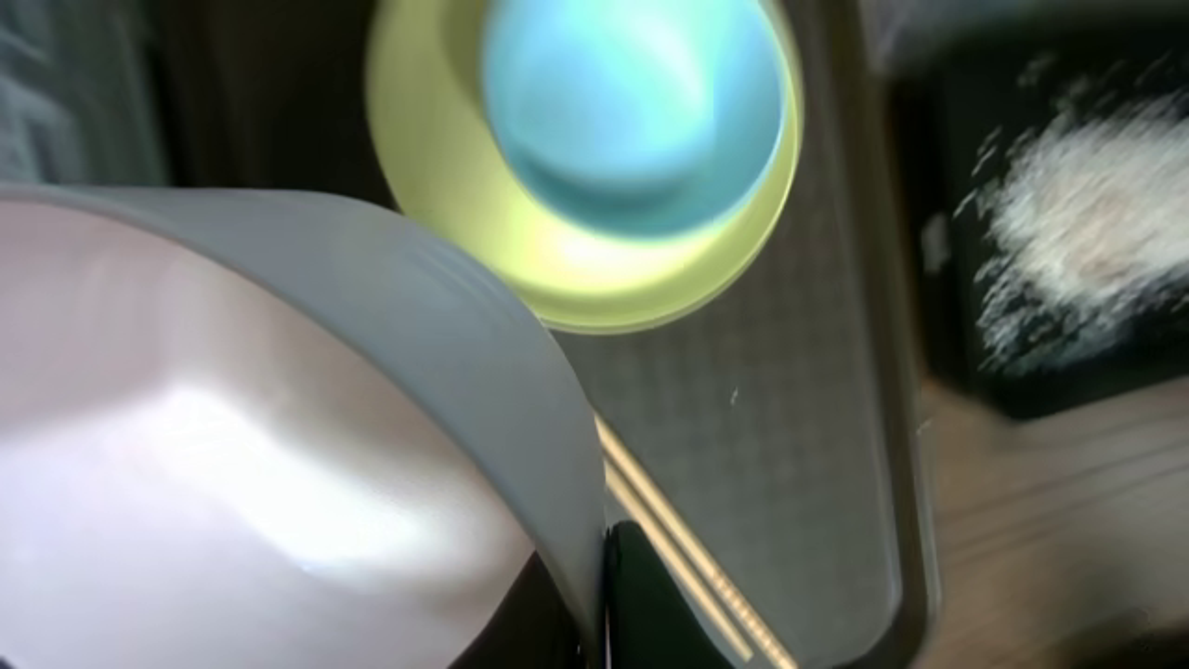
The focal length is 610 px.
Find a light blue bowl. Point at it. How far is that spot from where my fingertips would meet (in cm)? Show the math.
Where the fingertips would meet: at (592, 549), depth ≈ 9.5 cm
Light blue bowl: at (638, 95), depth ≈ 27.4 cm
Forward = object depth - fingertip depth = 27.4 - 9.5 = 17.9 cm
Right of the fingertips ≈ 1.9 cm
Down from the fingertips ≈ -14.3 cm
Straight-line distance = √(forward² + right² + down²) = √(17.9² + 1.9² + (-14.3)²) = 23.0 cm
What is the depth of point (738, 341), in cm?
29.6
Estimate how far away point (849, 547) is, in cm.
31.7
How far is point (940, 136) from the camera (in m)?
0.28
